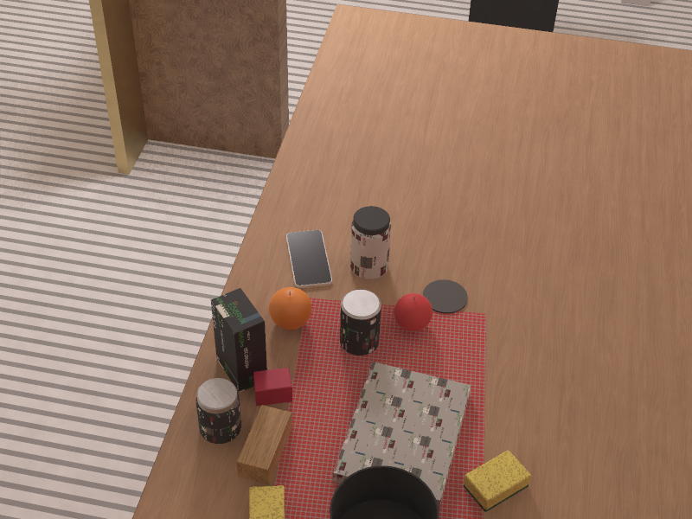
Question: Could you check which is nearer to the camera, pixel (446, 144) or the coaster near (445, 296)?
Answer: coaster near (445, 296)

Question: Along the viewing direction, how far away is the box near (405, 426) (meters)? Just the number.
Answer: 1.86

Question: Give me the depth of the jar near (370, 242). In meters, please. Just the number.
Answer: 2.06

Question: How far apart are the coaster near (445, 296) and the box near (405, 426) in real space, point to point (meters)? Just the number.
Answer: 0.35

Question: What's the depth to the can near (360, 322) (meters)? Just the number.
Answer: 1.93

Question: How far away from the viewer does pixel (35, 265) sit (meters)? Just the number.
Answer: 3.41

